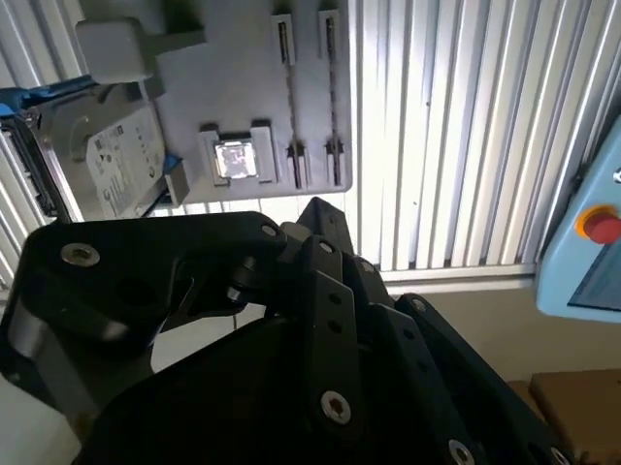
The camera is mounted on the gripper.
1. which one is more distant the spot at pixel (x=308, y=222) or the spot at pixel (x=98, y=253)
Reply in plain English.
Between the spot at pixel (x=308, y=222) and the spot at pixel (x=98, y=253), the one lying at greater depth is the spot at pixel (x=308, y=222).
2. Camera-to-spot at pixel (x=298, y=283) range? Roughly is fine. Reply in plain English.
The depth at the spot at pixel (x=298, y=283) is 10 cm.
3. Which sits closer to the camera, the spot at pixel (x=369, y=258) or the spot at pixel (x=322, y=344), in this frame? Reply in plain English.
In the depth comparison of the spot at pixel (x=369, y=258) and the spot at pixel (x=322, y=344), the closer one is the spot at pixel (x=322, y=344).
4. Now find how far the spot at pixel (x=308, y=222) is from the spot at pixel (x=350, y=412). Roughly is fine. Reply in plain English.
Going straight from the spot at pixel (x=350, y=412) to the spot at pixel (x=308, y=222) covers 9 cm.
